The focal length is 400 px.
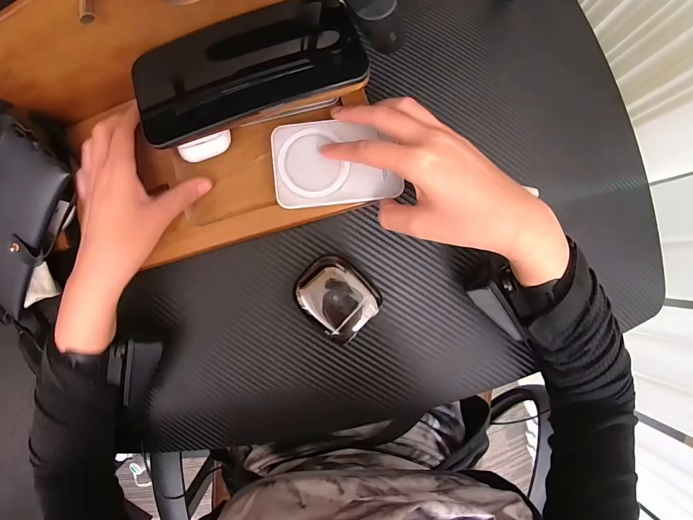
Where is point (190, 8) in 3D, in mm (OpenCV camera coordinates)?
(-94, -160, 205)

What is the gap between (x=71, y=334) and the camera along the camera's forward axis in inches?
8.93

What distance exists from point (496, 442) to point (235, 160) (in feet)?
3.95

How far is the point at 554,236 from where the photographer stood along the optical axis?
0.23 m

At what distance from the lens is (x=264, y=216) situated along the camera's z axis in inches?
11.97

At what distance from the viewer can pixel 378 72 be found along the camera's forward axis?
32.2cm

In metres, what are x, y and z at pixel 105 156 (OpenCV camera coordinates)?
(-0.169, -0.072, 0.239)

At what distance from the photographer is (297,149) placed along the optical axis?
286mm

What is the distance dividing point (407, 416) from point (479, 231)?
0.849 feet

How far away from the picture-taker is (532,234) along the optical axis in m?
0.23

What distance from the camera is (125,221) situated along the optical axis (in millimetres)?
235

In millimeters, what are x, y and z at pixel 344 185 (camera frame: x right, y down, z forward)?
(-1, -54, 289)

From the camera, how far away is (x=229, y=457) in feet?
1.60

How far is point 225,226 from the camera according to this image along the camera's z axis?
30.3 cm
